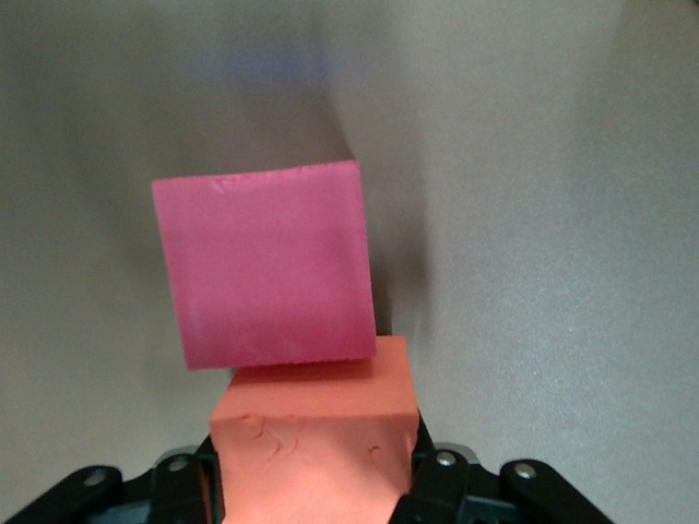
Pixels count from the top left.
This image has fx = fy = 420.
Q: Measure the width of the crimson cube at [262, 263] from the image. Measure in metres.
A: Just about 0.059 m.
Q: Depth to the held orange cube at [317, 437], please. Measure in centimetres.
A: The held orange cube at [317, 437] sits about 11.7 cm away.
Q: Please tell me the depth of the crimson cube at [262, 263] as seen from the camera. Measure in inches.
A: It's 4.9 in away.
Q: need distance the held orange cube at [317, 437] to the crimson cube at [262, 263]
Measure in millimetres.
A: Just about 52 mm.
